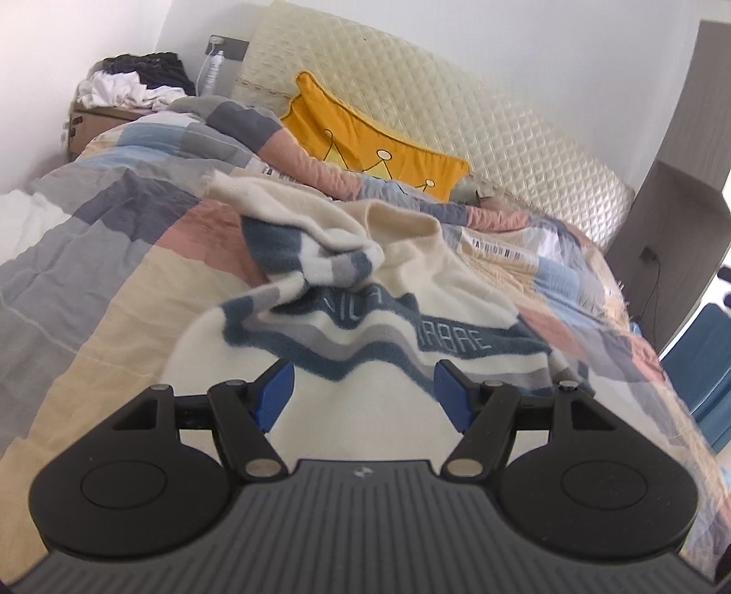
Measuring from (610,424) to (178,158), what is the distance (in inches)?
30.63

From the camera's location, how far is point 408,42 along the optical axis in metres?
1.028

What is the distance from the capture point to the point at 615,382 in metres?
0.634

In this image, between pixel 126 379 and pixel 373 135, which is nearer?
pixel 126 379

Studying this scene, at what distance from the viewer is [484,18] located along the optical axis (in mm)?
1041

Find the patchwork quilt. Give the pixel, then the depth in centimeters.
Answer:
[114, 255], 33.2 centimeters

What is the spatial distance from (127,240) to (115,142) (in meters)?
0.450

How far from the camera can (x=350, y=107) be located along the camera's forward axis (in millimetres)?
1057

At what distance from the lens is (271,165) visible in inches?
28.31

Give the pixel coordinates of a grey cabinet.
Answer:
(675, 151)

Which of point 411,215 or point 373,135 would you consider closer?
point 411,215

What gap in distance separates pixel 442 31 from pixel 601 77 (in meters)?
0.824

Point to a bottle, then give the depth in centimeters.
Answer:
(214,67), 103.8 centimeters

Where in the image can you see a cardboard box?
(91, 124)

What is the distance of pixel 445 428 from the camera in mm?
319

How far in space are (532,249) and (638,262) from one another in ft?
4.057

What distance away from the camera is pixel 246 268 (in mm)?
439

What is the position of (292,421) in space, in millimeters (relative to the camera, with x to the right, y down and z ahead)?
(-63, 105, 257)

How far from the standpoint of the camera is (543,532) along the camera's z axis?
4.1 cm

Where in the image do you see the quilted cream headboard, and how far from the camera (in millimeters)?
[411, 77], 1087 millimeters

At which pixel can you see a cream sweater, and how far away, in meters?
[365,283], 0.475 meters

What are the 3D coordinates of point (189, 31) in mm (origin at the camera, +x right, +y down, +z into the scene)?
(-766, -1086, 992)

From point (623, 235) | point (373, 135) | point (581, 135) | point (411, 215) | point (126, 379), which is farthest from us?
point (623, 235)
